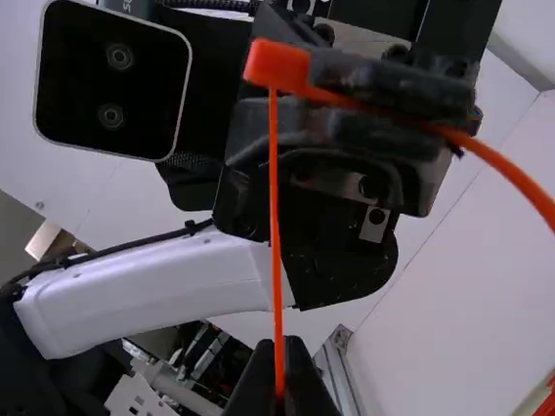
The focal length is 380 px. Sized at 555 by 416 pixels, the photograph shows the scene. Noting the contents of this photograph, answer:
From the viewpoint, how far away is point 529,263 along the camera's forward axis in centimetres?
51.0

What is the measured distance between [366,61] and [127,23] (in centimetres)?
9.2

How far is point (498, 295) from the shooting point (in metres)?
0.520

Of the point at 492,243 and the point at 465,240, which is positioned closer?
the point at 492,243

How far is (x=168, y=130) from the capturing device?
12.6 centimetres

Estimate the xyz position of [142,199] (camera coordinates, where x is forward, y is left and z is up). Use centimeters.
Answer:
(76.8, 27.1, 1.6)

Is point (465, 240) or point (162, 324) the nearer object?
point (162, 324)

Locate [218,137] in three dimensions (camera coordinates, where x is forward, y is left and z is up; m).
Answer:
(0.147, 0.022, 0.027)

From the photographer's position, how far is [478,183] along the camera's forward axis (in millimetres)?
741

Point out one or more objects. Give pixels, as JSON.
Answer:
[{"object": "strap", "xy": [543, 209]}, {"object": "thin strand", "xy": [277, 225]}]

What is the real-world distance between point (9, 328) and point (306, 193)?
0.230 meters

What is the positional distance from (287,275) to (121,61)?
0.139 meters

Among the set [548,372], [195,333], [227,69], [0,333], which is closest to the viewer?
[227,69]

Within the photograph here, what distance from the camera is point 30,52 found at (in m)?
0.728

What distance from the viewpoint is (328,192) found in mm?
119

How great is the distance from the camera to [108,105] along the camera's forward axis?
0.389ft

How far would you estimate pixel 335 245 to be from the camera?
0.477ft

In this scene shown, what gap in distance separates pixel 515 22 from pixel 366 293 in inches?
27.11
